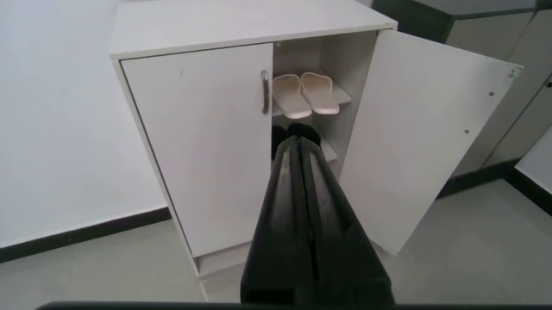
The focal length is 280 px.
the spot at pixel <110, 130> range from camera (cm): 83.4
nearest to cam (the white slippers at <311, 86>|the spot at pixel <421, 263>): white slippers at <311, 86>
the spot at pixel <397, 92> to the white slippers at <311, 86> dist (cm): 21.9
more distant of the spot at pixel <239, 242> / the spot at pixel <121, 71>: spot at pixel <239, 242>
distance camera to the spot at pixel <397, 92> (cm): 63.5
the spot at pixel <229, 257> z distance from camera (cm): 104.1
